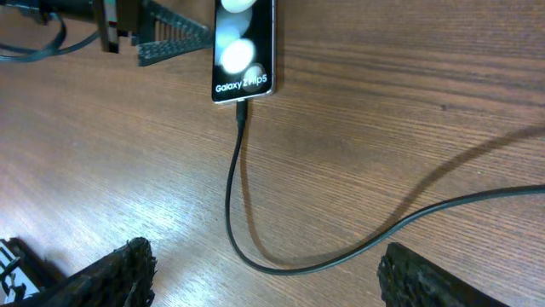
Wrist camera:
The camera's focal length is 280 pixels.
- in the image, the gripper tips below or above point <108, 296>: above
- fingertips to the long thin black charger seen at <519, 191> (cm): 16
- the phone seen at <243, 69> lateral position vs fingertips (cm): 3 left
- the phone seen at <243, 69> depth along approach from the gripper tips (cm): 20
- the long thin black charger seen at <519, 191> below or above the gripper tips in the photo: above
